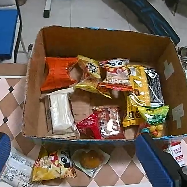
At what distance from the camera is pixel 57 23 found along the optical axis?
5.749ft

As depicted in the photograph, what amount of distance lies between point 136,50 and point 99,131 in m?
0.242

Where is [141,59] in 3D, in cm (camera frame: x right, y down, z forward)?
(14.2, -9.8, 49.8)

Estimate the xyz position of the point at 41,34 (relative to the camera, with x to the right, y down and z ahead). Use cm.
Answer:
(-12.2, -14.0, 38.9)

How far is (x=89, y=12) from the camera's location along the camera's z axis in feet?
6.098

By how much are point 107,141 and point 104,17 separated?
1.808 m

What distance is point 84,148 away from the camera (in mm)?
368

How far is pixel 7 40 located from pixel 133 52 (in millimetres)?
651

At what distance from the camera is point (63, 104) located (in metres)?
0.383

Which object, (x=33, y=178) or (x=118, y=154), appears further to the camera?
(x=118, y=154)

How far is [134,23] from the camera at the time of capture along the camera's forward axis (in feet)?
6.057

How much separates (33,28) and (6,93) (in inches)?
58.73

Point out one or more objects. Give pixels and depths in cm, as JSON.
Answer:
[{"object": "yellow cartoon bag", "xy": [54, 164], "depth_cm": 31.7}, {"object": "cardboard box", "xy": [101, 101], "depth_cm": 43.8}, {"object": "red triangular packet", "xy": [88, 123], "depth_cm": 36.5}, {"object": "green gumball bag", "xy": [153, 116], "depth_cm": 37.7}, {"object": "white wrapper", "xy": [17, 172], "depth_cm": 32.2}, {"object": "sealed braised egg", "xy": [90, 159], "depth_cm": 35.7}]

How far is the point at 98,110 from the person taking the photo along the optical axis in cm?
42.0

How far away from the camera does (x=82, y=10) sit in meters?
1.870

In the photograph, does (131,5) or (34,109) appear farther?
(131,5)

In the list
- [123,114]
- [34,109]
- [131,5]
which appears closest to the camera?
[34,109]

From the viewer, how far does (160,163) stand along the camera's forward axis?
8.8 centimetres
